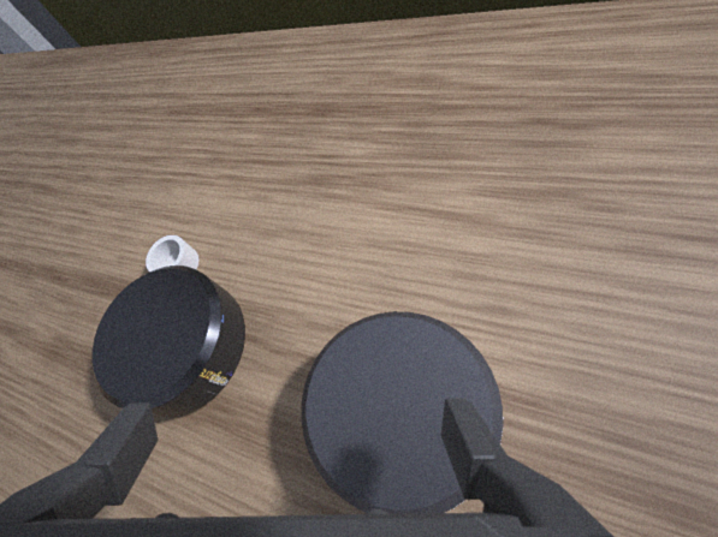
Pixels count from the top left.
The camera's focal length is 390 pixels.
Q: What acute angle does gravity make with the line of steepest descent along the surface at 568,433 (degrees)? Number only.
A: 90
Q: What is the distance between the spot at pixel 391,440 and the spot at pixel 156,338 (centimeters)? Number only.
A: 13.6
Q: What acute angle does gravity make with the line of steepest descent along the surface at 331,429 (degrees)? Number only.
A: 90
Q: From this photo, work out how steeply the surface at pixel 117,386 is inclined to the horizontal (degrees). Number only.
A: 0
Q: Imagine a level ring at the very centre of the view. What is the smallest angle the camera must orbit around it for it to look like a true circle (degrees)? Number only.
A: 30
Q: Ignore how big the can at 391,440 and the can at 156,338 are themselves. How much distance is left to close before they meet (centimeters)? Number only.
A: 5.5
